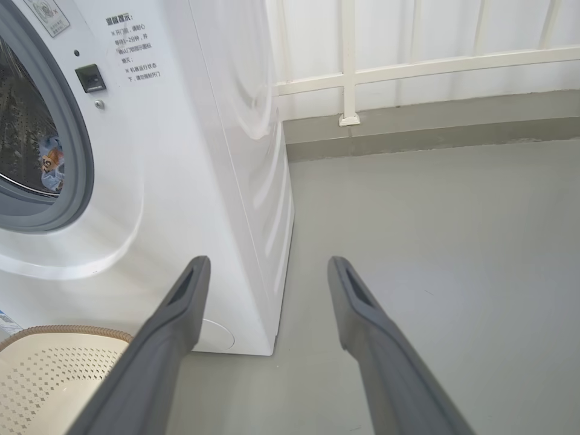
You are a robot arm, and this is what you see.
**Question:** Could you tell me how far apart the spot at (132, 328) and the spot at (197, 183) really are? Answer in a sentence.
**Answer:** The spot at (132, 328) and the spot at (197, 183) sit about 325 millimeters from each other.

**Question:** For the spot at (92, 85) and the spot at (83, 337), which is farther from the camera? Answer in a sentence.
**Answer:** Of the spot at (92, 85) and the spot at (83, 337), the more distant from the viewpoint is the spot at (83, 337).

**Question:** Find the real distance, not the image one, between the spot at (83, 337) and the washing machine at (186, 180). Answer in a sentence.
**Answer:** The real-world distance between the spot at (83, 337) and the washing machine at (186, 180) is approximately 344 millimeters.

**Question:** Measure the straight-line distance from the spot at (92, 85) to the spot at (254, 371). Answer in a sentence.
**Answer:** The segment joining the spot at (92, 85) and the spot at (254, 371) has a length of 435 millimeters.

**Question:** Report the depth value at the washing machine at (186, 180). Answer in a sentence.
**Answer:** The camera's distance to the washing machine at (186, 180) comes out to 268 millimeters.

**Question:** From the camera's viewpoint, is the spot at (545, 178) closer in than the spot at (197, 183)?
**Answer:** No.

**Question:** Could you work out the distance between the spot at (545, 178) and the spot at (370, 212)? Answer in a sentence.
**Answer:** The distance of the spot at (545, 178) from the spot at (370, 212) is about 430 millimeters.

